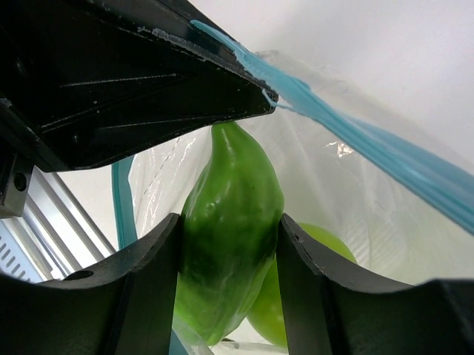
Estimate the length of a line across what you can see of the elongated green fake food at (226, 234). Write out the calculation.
Real size ≈ 4.3 cm
Endpoints: (183, 226), (276, 244)
Size in the image = √((276 − 183)² + (244 − 226)²) = 95 px
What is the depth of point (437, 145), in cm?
23.4
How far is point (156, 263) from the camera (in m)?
0.09
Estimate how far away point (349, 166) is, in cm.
25.1
